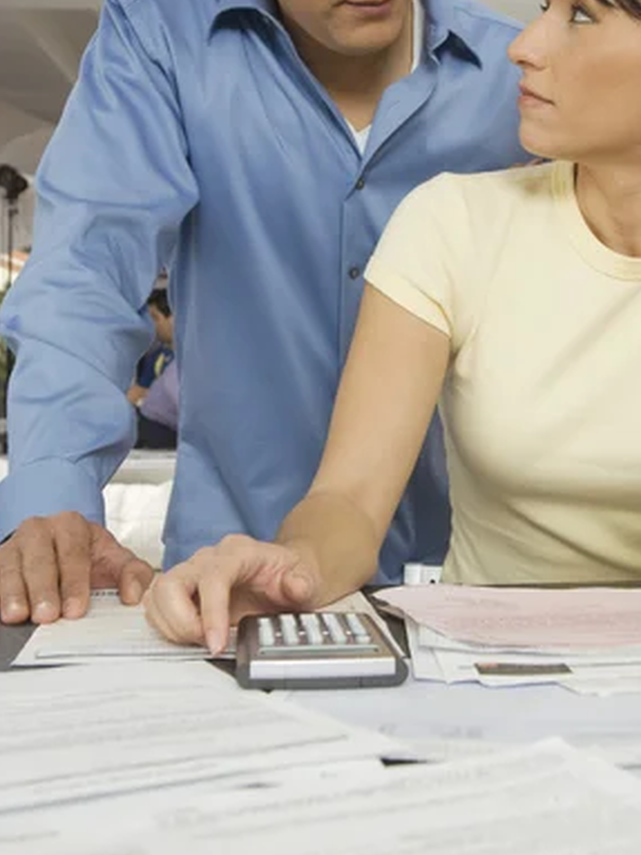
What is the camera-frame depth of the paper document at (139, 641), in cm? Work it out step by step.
Edges: (26, 641), (380, 615)
True size parallel to the image plane: about 23.6 cm
Apparent size = sqrt((380 - 26)^2 + (641 - 615)^2) = 355 px
Focal length: about 1490 px
Depth = focal length * true size / apparent size = 1490 * 23.6 / 355 = 99.1 cm
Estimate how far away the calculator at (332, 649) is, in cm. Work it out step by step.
Edges: (235, 664), (405, 659)
True size parallel to the image plane: about 9.8 cm
Apparent size = sqrt((405 - 235)^2 + (664 - 659)^2) = 170 px
Depth = focal length * true size / apparent size = 1490 * 9.8 / 170 = 85.9 cm
